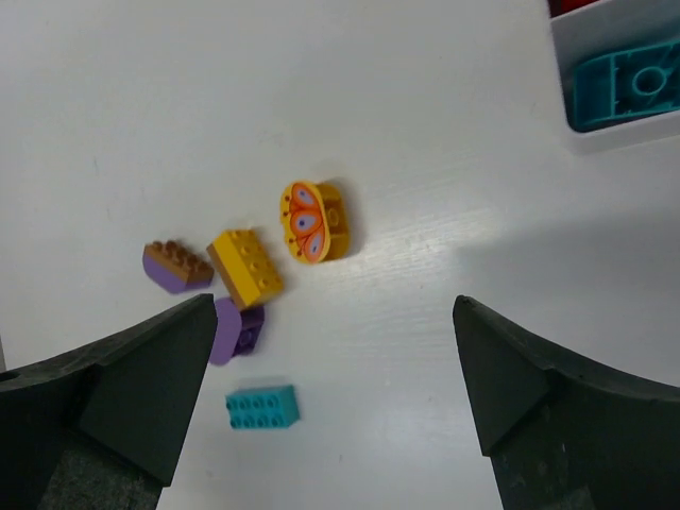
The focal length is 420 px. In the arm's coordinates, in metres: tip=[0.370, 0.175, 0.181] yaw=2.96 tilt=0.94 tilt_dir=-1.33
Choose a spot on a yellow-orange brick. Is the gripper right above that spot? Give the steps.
Yellow-orange brick: at (241, 262)
Spot straight below the gripper: (457, 271)
Offset right in the picture ≈ -0.166 m
Offset up in the picture ≈ 0.002 m
Picture right, in the arm's axes = (cos(yaw), sin(yaw)) = (cos(2.96), sin(2.96)) = (-0.984, 0.181)
Picture up, in the arm's axes = (-sin(yaw), cos(yaw)) = (-0.181, -0.984)
Move = offset right × picture right + offset up × picture up = -0.166 × (-0.984, 0.181) + 0.002 × (-0.181, -0.984) = (0.163, -0.032) m
New position = tip + move = (0.370, 0.175) + (0.163, -0.032) = (0.533, 0.143) m
Distance to move = √(0.163² + (-0.032)²) = 0.166 m
Lined up (within 0.02 m)? 0.166 ≥ 0.02, so no
